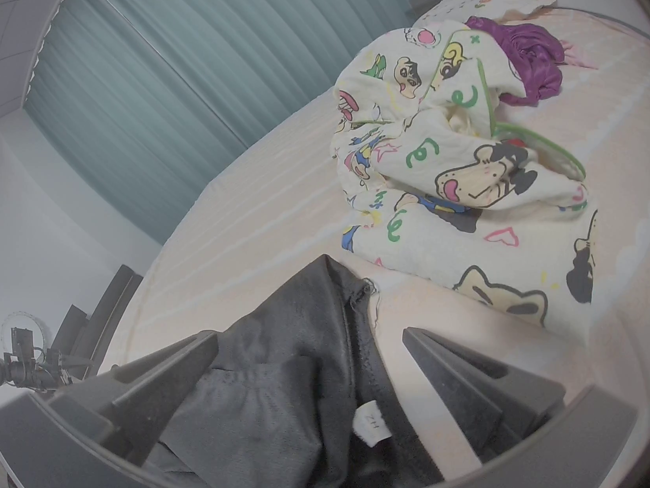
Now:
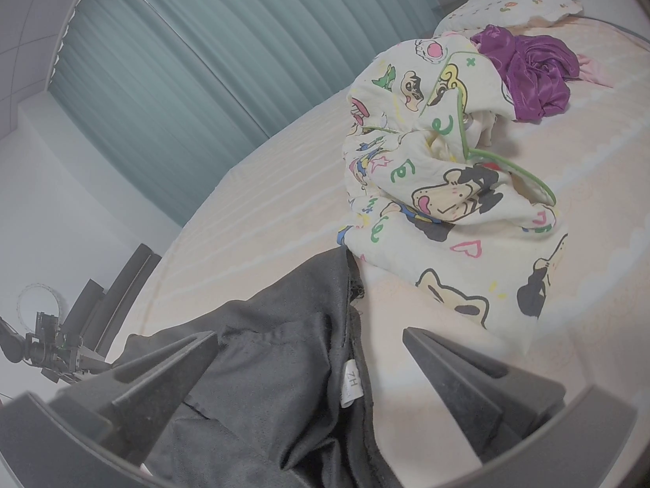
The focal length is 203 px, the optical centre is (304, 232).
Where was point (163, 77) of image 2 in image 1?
[138, 91]
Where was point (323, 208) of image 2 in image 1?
[317, 210]
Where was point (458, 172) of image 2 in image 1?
[490, 149]
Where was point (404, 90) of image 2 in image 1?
[398, 78]
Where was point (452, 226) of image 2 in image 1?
[480, 214]
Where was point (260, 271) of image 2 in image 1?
[250, 288]
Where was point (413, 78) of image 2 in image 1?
[408, 63]
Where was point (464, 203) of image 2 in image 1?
[497, 184]
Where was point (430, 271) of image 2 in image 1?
[474, 269]
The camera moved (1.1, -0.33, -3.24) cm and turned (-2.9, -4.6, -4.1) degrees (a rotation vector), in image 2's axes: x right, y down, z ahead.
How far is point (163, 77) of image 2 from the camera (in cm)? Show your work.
Same point in image 1: (138, 91)
Lens distortion: too large to triangulate
Estimated depth ≈ 116.0 cm
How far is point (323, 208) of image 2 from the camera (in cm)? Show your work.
Same point in image 1: (317, 210)
Lens distortion: small
Corrected for the turn = (317, 210) rotated by (2.9, 4.6, 4.1) degrees = (336, 201)
Disparity in x = 336 − 323 = 13 px
Pixels from centre = 336 − 304 = 32 px
Depth = (focal length × move right − pixels from centre × move ahead) ÷ disparity = (203 × 1.1 − 32 × (-3.24)) ÷ 13 = (223.3 − (-103.68)) ÷ 13 = 326.98 ÷ 13 = 25.2 cm
